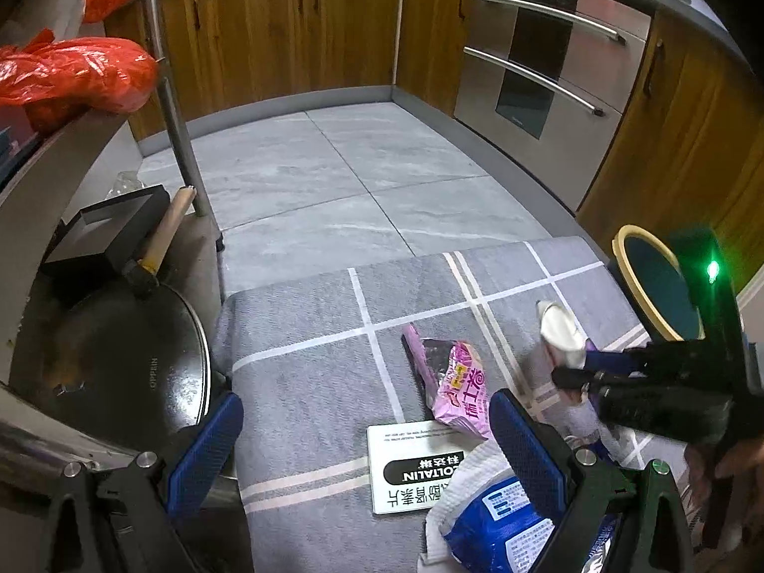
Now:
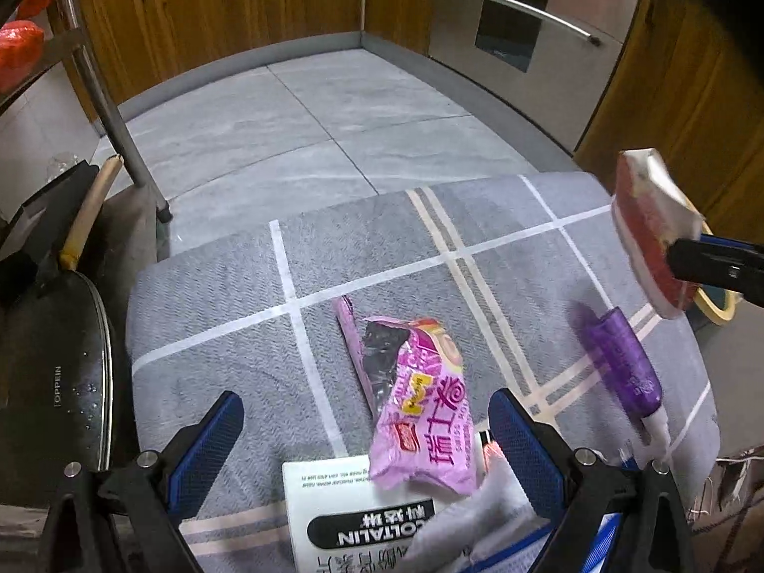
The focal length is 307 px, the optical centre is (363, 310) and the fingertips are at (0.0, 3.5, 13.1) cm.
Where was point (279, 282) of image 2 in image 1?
[358, 312]
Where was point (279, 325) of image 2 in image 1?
[360, 341]
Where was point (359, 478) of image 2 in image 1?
[418, 436]
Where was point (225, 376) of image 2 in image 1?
[321, 372]
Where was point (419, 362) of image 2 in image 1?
[460, 357]
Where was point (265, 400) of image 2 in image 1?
[350, 389]
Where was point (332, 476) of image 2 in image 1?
[401, 434]
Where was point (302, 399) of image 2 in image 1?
[377, 389]
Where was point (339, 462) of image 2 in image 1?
[406, 425]
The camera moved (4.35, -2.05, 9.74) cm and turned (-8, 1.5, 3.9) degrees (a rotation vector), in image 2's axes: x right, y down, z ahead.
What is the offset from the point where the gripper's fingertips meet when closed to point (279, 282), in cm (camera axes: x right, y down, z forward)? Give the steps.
Match in image 1: (358, 312)
Lens distortion: small
Corrected for the turn = (358, 312) rotated by (8, -1.5, -3.9) degrees = (349, 270)
Shift in x = 349 − 279 = 70 px
Pixels from centre = 349 − 363 = -14 px
Depth = (focal length × move right − pixels from centre × move ahead) / shift = (307 × 4.35 − (-14) × 9.74) / 70 = (1335.45 − (-136.36)) / 70 = 1471.81 / 70 = 21.0 cm
Right of the camera ≈ -6.0 cm
Down from the camera ≈ -1.9 cm
From the fingertips = (right, down, depth) − fingertips = (-6.0, -1.9, 21.0) − (0.0, 3.5, 13.1) = (-6.0, -5.4, 7.9) cm
Between the fingers? no
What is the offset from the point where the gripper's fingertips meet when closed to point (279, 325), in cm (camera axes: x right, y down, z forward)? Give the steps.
Match in image 1: (360, 341)
Lens distortion: small
Corrected for the turn = (360, 341) rotated by (8, -1.5, -3.9) degrees = (353, 298)
Shift in x = 353 − 279 = 74 px
Pixels from centre = 353 − 363 = -10 px
Depth = (focal length × move right − pixels from centre × move ahead) / shift = (307 × 4.35 − (-10) × 9.74) / 74 = (1335.45 − (-97.4)) / 74 = 1432.85 / 74 = 19.4 cm
Right of the camera ≈ -5.5 cm
Down from the camera ≈ 1.0 cm
From the fingertips = (right, down, depth) − fingertips = (-5.5, 1.0, 19.4) − (0.0, 3.5, 13.1) = (-5.5, -2.5, 6.3) cm
Between the fingers? no
